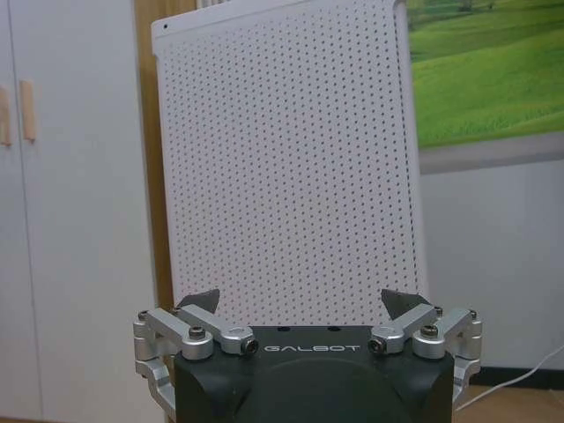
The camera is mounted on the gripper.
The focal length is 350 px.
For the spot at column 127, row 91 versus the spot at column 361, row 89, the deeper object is the spot at column 127, row 91.
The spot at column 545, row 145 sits 40.0 inches from the camera.
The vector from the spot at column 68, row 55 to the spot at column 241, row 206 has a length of 25.0 inches.
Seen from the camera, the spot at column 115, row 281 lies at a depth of 34.0 inches.
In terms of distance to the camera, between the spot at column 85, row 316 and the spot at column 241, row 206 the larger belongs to the spot at column 85, row 316.
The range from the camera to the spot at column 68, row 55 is 35.0 inches.
